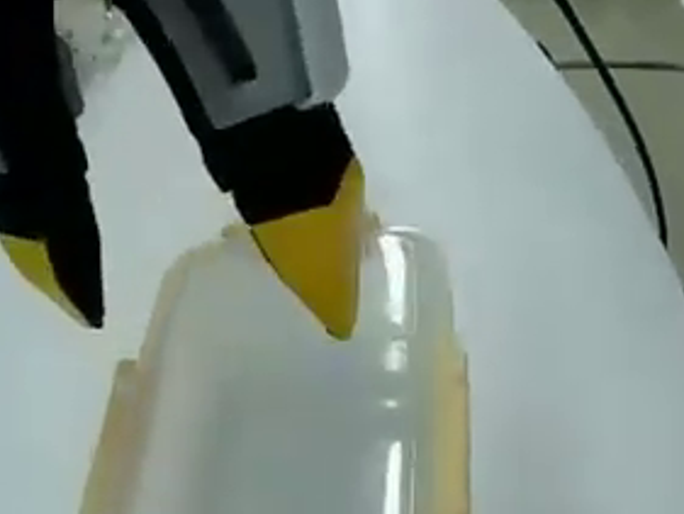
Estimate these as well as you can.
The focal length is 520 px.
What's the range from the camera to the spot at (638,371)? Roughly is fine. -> 19cm
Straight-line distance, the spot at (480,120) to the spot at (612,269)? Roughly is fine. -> 14cm
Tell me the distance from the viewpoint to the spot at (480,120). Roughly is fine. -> 32cm
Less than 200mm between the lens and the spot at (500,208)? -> no
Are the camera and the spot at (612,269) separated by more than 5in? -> yes
